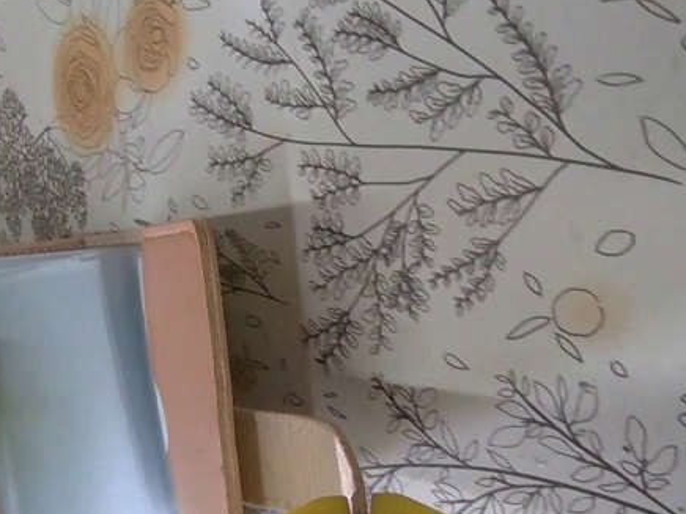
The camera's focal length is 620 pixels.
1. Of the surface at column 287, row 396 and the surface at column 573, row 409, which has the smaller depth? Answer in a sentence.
That's the surface at column 573, row 409.
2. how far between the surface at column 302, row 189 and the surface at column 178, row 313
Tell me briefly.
Straight line: 4.3 centimeters.
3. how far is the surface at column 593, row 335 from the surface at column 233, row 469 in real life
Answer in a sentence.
They're about 9.1 centimeters apart.
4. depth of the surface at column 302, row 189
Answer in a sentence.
It's about 14.7 centimeters away.
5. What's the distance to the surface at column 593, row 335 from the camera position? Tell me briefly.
Looks like 10.6 centimeters.
